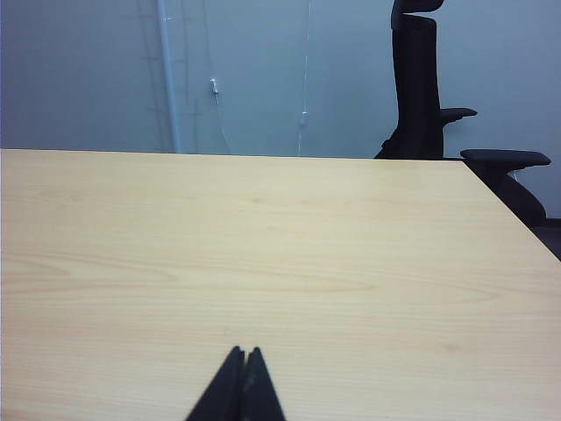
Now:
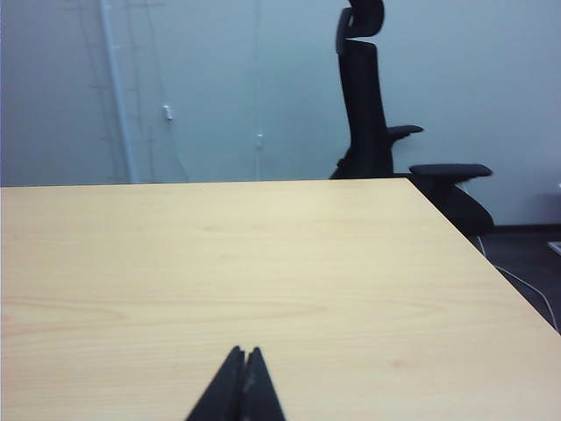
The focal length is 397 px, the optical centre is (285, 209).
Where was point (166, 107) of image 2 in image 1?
[213, 80]
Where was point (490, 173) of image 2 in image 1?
[549, 162]
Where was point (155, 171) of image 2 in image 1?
[199, 144]
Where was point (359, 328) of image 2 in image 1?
[410, 309]
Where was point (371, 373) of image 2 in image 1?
[422, 355]
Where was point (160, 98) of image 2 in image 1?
[208, 72]
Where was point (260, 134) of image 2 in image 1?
[305, 112]
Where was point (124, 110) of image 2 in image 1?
[173, 83]
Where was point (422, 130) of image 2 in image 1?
[475, 114]
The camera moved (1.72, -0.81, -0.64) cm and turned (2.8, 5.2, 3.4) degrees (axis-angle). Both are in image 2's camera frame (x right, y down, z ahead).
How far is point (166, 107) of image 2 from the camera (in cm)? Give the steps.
Same point in image 1: (213, 80)
Lens distortion: small
Without the rotation = (213, 80) rotated by (-2.8, -5.2, -3.4) degrees = (169, 104)
Parallax in x = 169 - 166 = 3 px, too small to triangulate
Estimated depth ~ 192.6 cm
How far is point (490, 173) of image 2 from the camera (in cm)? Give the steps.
Same point in image 1: (549, 162)
Lens distortion: small
Without the rotation = (549, 162) rotated by (-2.8, -5.2, -3.4) degrees = (496, 170)
Parallax in x = 496 - 490 = 6 px, too small to triangulate
Estimated depth ~ 133.5 cm
